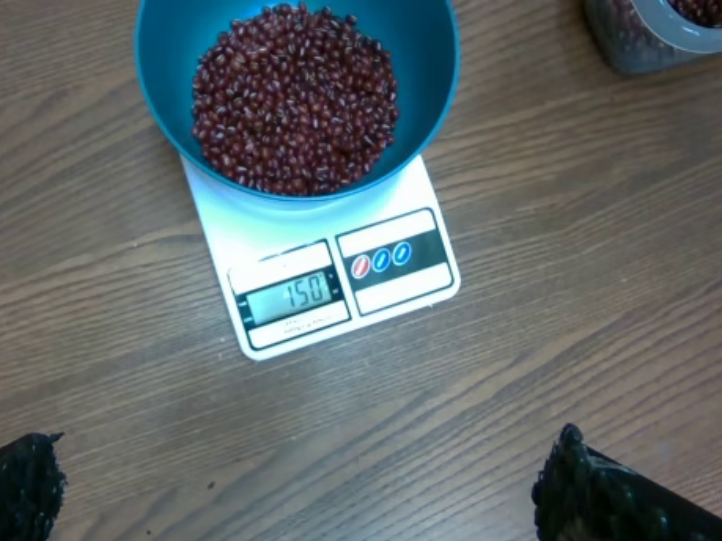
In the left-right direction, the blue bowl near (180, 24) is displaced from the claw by seven centimetres to the left.
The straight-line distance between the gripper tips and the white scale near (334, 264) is twenty-five centimetres.
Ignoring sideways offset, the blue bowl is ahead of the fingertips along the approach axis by twenty-six centimetres.
